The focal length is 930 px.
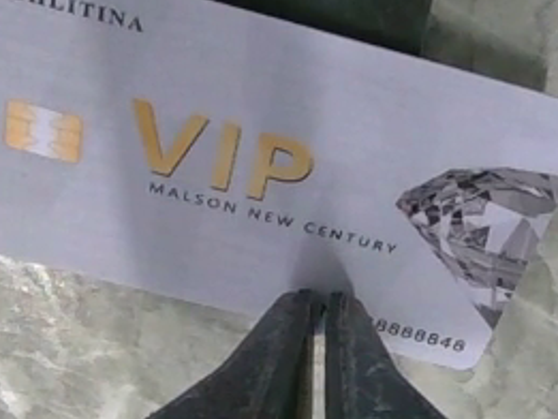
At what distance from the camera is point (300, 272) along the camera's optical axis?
148 millimetres

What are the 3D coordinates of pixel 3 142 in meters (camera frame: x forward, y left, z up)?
(0.143, 0.041, 0.010)

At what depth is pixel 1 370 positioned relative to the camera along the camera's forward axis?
6.52 inches

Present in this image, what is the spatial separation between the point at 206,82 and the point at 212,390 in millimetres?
50

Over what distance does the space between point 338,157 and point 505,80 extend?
0.090ft

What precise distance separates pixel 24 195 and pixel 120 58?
2.9 centimetres

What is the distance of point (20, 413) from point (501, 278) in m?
0.088

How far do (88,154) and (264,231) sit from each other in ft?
0.095

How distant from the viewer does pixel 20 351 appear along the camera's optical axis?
0.537 ft

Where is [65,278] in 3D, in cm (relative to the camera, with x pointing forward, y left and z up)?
(15.7, 3.5, -1.1)

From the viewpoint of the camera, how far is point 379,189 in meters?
0.138

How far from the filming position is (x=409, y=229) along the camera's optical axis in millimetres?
141

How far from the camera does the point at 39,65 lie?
0.135 meters

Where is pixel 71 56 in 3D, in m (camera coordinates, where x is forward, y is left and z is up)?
(0.134, 0.029, 0.022)

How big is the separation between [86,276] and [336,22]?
0.061 meters

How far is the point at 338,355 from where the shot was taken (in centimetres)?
11.4

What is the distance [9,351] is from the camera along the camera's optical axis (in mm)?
164

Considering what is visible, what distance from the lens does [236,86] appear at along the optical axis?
0.133 m
